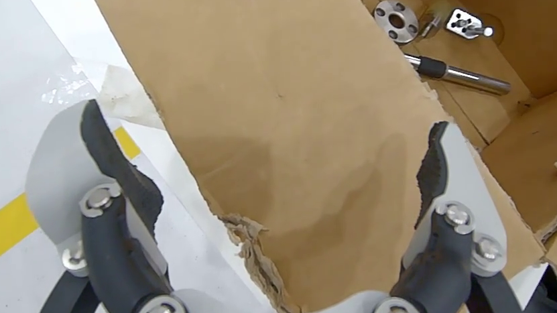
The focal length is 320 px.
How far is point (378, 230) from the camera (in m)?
0.137
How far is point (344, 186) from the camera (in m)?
0.143
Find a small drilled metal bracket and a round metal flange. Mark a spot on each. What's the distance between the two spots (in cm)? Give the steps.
Small drilled metal bracket: at (464, 22), depth ≈ 38.0 cm
Round metal flange: at (396, 19), depth ≈ 35.7 cm
Gap across the image ≈ 9.3 cm
Depth gap = 38.0 − 35.7 = 2.3 cm
Straight-line distance = √(gap across the image² + depth gap²) = √(9.3² + 2.3²) = 9.6 cm
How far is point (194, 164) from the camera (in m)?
0.144
